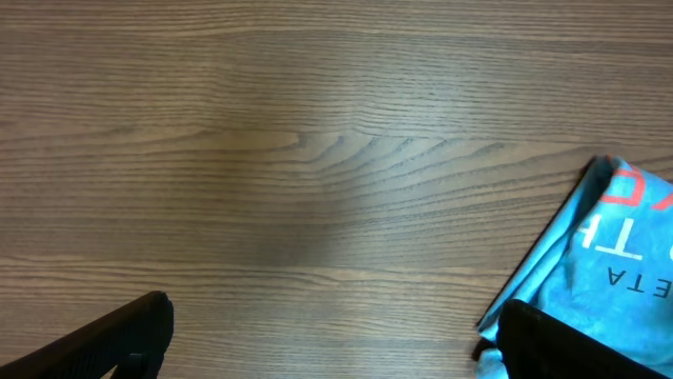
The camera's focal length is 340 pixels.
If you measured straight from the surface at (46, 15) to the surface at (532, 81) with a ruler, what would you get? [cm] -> I get 43.0 cm.
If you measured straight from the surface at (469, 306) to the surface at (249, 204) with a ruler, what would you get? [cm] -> I get 23.0 cm.
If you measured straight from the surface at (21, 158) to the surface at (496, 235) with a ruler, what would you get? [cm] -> I get 43.9 cm.
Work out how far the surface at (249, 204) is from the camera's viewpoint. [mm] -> I'd estimate 312 mm.
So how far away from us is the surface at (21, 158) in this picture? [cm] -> Estimated at 30.3 cm.
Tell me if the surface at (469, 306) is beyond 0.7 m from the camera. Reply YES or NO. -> NO
